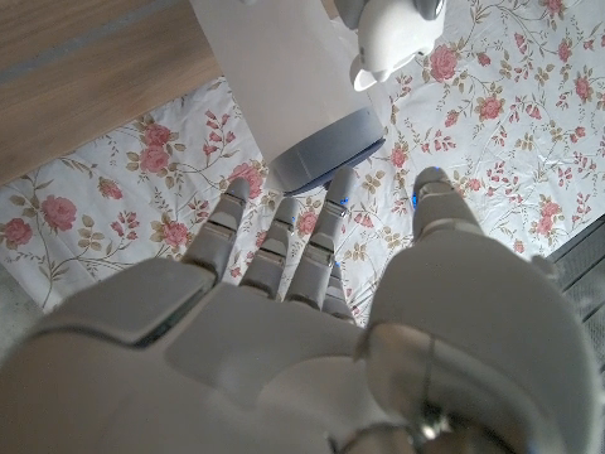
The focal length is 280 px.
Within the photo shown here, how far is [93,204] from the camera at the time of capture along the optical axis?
638 mm

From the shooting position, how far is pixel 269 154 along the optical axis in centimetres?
35.5

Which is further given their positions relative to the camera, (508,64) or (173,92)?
(508,64)

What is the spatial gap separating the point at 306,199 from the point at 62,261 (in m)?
0.54

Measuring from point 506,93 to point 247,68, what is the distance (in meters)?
0.79

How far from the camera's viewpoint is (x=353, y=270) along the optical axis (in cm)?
76.2

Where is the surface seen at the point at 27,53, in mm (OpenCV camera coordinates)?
(-303, -177, 344)

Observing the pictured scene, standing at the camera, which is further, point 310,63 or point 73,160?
point 73,160

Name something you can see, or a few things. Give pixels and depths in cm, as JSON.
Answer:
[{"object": "pitcher", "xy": [284, 63], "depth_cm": 31.0}, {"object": "case", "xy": [289, 88], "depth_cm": 31.3}]

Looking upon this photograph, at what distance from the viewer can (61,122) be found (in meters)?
0.49

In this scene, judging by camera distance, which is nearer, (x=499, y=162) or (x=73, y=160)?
(x=73, y=160)

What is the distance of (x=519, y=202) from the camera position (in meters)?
0.80

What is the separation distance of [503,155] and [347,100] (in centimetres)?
70.9

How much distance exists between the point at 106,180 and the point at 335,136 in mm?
560

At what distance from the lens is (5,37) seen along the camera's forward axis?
31.4 cm

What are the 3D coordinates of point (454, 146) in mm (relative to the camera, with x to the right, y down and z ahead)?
(426, -206, 754)

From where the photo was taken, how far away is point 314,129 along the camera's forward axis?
0.32 metres

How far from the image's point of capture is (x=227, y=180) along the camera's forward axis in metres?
0.68
